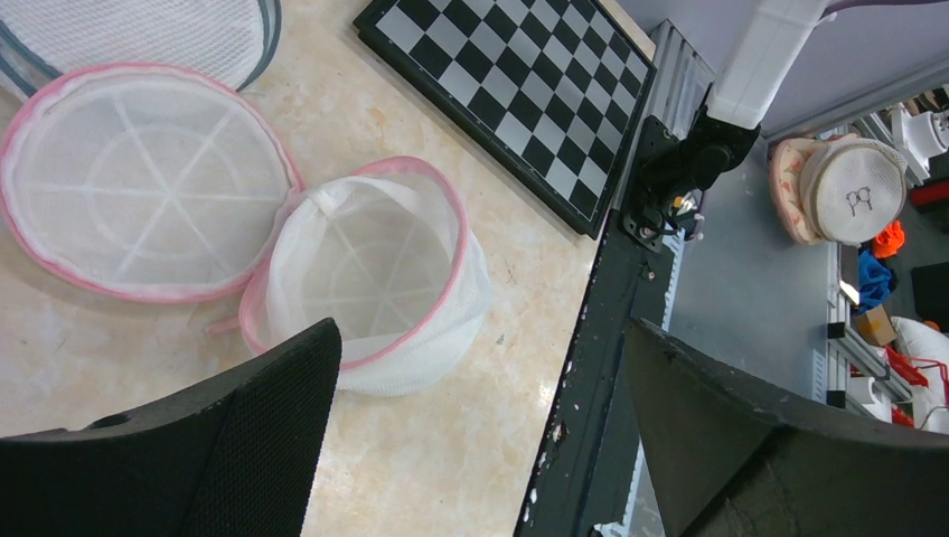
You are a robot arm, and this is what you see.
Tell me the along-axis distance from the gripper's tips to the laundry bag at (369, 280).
Roughly 16.3 centimetres.
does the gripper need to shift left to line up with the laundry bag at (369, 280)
yes
